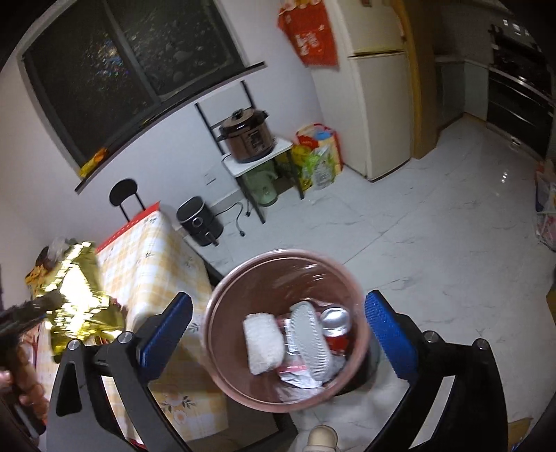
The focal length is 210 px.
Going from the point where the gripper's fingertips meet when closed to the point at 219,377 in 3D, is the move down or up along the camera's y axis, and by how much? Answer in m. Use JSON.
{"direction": "down", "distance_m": 0.176}

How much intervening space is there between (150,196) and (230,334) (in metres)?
1.376

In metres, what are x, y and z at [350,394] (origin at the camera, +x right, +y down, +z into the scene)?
(0.307, 0.674, 0.660)

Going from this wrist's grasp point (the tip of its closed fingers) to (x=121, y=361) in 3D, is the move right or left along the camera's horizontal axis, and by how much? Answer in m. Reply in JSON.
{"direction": "left", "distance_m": 0.057}

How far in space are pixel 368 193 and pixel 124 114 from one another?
175.6cm

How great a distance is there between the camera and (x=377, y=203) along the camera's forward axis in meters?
1.241

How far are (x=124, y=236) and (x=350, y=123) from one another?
1333 mm

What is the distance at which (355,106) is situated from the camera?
40.04 inches

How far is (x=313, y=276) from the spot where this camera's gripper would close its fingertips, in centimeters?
23.6

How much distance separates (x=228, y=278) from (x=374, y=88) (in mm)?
1193

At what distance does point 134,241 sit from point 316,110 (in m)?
1.571

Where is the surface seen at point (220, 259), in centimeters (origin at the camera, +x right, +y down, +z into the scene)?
(-37.1, 18.4, 138.8)

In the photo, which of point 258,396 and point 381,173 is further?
point 381,173

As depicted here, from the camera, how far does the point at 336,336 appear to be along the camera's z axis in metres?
0.314

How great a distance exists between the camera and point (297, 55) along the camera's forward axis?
1.139 metres

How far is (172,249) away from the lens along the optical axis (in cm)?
48.5

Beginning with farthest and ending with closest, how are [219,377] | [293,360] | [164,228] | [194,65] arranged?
1. [194,65]
2. [164,228]
3. [293,360]
4. [219,377]

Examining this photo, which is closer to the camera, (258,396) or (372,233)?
(258,396)

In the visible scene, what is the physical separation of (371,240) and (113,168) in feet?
5.567

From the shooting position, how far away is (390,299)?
0.863 metres

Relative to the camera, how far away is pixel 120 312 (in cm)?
31.9

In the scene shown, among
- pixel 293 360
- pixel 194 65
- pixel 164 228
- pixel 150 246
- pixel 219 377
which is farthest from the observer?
pixel 194 65

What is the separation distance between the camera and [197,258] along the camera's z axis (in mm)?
604

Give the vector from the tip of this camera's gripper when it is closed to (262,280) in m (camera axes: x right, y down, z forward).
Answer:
(-0.027, 0.053, 0.255)

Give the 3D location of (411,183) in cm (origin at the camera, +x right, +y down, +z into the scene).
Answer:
(93.4, -32.9, 123.8)

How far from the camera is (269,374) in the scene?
1.250 ft
